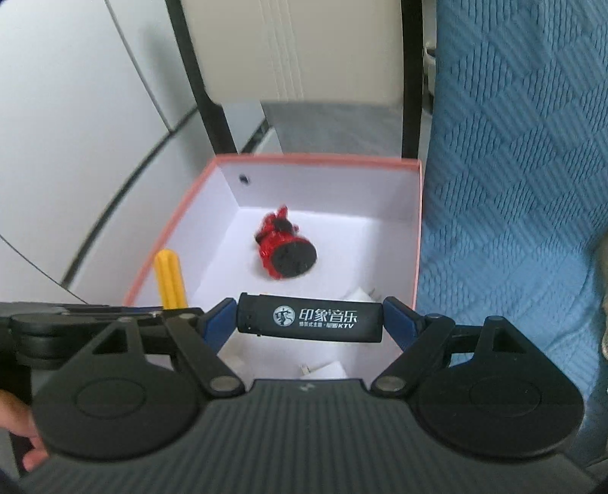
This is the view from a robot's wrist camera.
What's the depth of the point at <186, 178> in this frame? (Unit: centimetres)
Its depth is about 59.4 cm.
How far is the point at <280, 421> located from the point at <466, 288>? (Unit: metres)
About 0.366 m apart.
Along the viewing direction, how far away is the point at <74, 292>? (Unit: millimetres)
I'd estimate 352 mm.
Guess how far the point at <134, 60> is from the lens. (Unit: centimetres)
Roughly 36.9 cm.
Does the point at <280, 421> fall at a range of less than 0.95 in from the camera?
no
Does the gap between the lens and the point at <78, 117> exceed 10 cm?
yes
